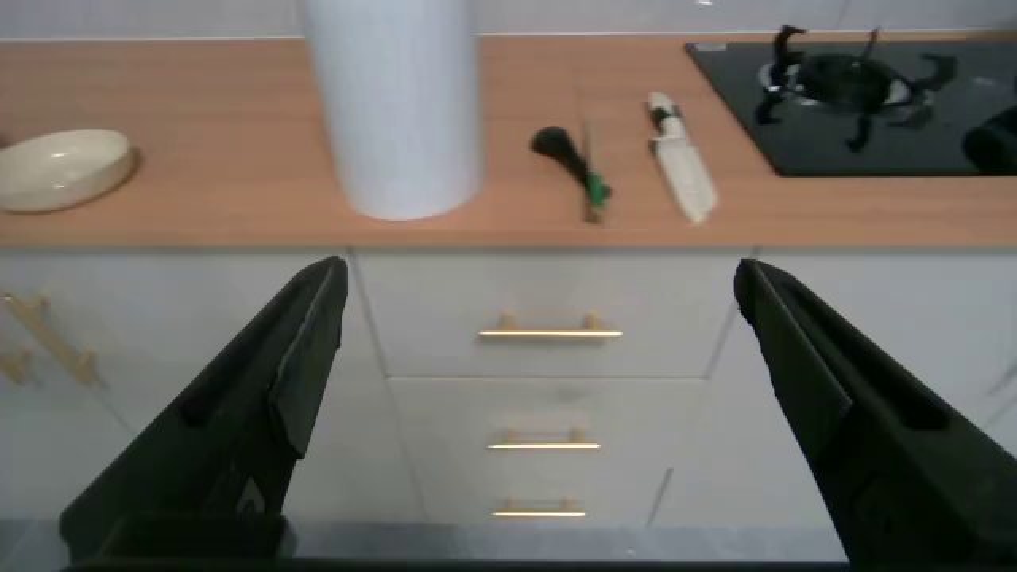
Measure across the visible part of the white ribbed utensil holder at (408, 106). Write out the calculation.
Actual size: about 12.9 cm
Opposite edges: (324, 112), (481, 102)
Size in pixels = sqrt((481 - 324)^2 + (112 - 102)^2) = 157 px
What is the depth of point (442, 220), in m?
0.455
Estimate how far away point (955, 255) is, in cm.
46.3
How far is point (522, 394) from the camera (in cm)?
63.0
